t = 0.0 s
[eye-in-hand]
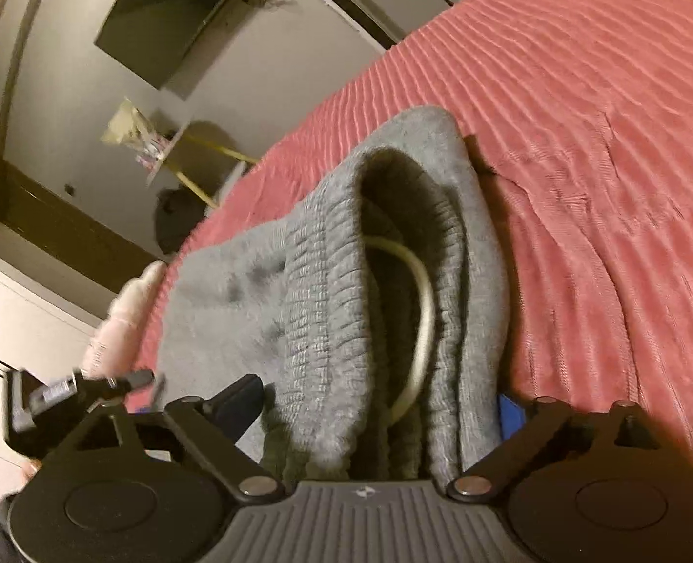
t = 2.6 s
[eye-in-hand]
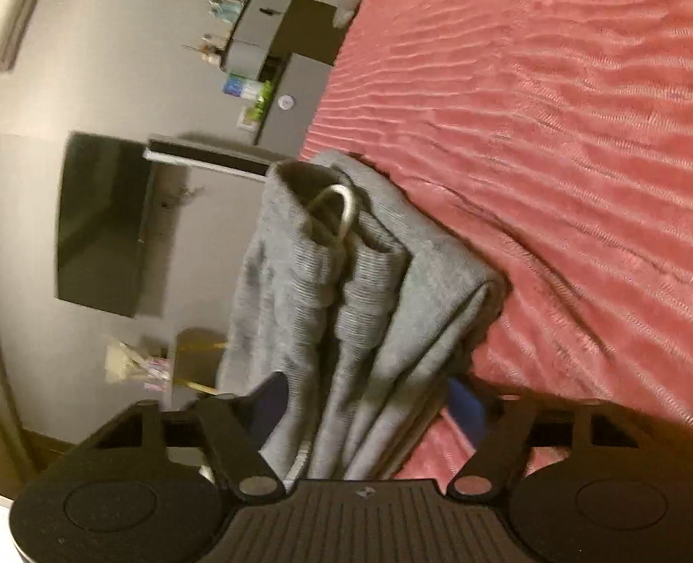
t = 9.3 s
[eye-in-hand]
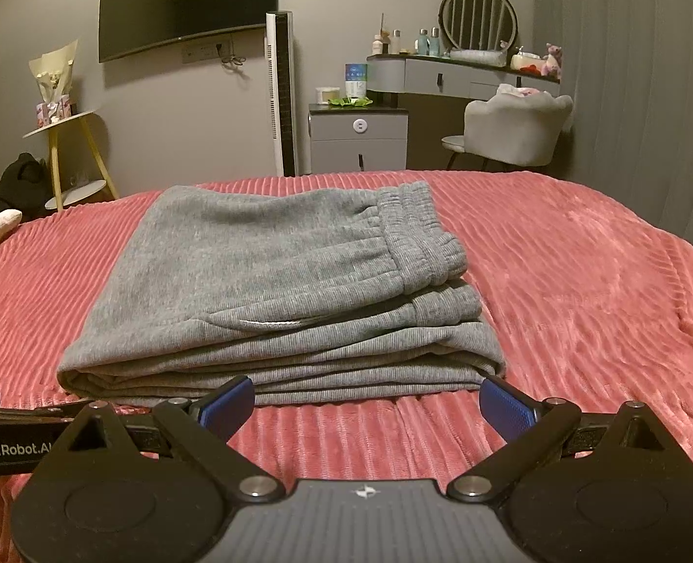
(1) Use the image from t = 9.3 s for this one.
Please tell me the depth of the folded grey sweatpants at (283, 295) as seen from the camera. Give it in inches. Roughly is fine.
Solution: ~9 in
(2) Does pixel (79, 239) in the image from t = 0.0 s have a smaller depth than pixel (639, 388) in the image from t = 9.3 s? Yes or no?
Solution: no
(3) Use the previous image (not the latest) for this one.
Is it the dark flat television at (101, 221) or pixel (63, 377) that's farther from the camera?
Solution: pixel (63, 377)
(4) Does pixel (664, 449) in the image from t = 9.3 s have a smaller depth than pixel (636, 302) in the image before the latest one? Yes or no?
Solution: yes
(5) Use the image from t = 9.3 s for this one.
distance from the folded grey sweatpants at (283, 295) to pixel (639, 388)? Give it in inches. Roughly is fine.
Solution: ~12 in
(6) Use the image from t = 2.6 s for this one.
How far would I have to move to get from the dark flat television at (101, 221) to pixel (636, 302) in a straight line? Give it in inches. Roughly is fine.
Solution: ~84 in
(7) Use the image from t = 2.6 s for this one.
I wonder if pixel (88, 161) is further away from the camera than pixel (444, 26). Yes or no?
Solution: yes
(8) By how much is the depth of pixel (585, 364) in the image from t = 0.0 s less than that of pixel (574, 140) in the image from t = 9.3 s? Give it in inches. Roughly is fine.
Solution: 48 in
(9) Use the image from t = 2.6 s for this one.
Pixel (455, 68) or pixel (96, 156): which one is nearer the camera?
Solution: pixel (455, 68)
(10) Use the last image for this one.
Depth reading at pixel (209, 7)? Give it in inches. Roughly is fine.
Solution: ~54 in
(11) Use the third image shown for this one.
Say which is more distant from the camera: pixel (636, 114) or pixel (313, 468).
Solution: pixel (636, 114)
